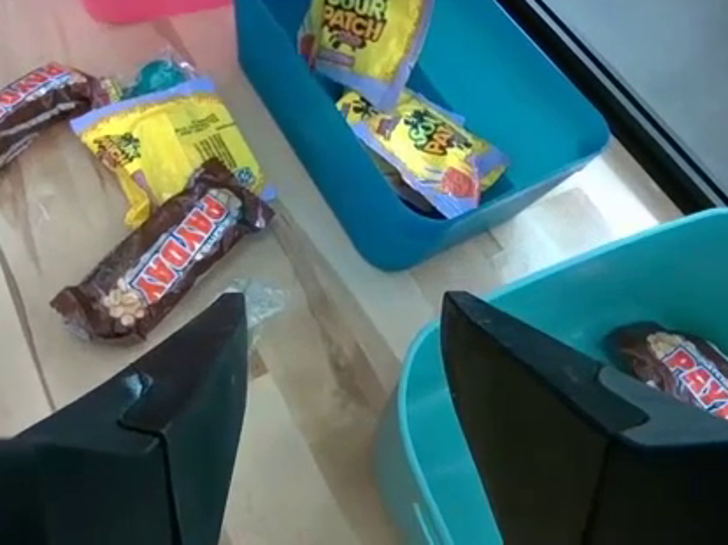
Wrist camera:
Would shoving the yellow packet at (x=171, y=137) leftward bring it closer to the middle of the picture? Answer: no
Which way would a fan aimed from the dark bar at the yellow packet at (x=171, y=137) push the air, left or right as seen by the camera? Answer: left
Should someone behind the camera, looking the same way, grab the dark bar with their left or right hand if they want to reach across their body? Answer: left
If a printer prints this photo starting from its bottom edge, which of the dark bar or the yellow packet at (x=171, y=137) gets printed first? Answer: the dark bar
